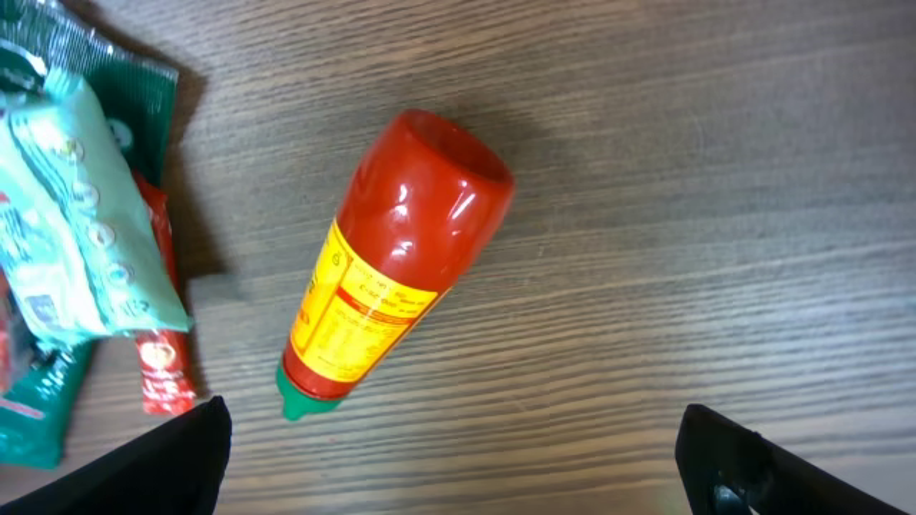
Robot, how far are your fingertips from the pale green packet at 80,262? (Unit: inches)
around 8.1 in
Robot, how far are your fingertips from the green lid at 301,405? (Unit: inches)
around 6.5 in
